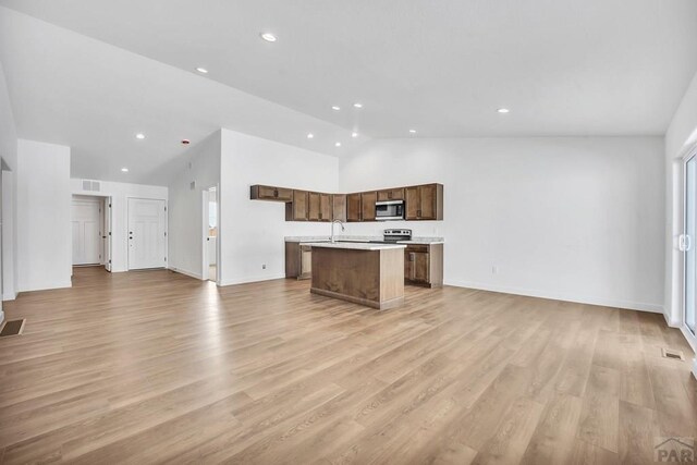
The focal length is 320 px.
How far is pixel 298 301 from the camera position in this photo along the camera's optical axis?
5086 millimetres

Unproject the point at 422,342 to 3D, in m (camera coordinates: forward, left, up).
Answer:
(3.27, -0.76, -1.14)

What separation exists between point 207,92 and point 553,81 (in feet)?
15.3

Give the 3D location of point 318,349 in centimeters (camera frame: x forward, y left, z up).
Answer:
(309, 29, -114)

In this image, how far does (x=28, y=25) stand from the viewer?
3426 mm

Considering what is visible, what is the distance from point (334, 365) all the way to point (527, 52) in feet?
10.1

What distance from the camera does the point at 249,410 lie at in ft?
6.73

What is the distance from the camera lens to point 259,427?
6.12 ft

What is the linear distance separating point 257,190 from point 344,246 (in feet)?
8.79

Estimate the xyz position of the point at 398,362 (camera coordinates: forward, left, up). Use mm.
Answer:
(2791, -437, -1143)

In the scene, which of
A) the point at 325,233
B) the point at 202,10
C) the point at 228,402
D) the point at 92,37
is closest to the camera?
the point at 228,402

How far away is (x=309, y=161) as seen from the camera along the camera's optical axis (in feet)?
26.1

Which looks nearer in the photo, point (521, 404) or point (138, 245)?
point (521, 404)

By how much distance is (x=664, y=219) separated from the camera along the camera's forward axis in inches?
171

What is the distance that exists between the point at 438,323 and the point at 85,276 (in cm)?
842

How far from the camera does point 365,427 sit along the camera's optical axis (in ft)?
6.16

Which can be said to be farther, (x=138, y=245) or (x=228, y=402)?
(x=138, y=245)

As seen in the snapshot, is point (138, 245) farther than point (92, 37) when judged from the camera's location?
Yes

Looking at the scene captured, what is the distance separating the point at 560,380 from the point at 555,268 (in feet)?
10.9

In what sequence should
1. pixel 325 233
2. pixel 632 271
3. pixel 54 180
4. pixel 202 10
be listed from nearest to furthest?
pixel 202 10 → pixel 632 271 → pixel 54 180 → pixel 325 233

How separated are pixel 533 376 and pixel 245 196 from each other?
586 cm

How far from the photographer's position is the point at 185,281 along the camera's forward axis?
706 centimetres

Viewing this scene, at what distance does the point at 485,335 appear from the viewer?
3486 mm
